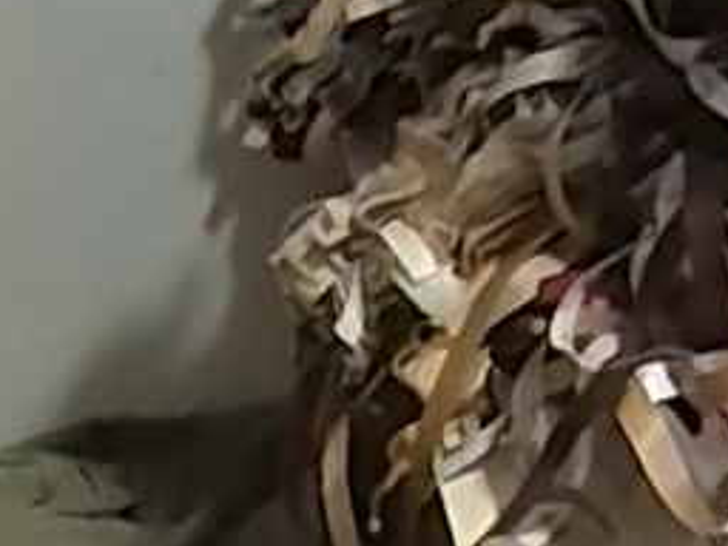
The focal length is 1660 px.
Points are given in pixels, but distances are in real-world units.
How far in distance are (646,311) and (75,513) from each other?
2.849 feet

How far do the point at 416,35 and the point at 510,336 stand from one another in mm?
237

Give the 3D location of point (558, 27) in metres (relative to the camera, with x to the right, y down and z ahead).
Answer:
(0.140, -0.179, 1.252)

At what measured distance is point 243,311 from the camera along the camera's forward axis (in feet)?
6.466

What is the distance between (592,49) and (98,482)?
0.872 m

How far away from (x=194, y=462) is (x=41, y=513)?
20.2 centimetres

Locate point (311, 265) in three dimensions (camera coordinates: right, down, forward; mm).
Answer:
(-40, -5, 1263)

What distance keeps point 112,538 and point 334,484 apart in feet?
1.521

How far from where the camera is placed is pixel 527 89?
4.097 ft

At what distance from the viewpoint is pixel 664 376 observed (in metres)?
1.000

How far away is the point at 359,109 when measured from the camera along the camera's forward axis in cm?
163.2

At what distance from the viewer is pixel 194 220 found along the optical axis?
1.973m

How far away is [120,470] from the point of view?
1.886 metres

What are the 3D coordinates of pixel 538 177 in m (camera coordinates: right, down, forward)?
(0.126, -0.069, 1.243)

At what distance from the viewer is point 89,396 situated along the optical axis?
2152mm

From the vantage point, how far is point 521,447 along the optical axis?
1.203 metres

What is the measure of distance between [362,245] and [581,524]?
275 millimetres

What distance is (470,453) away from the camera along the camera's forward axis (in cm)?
120.9
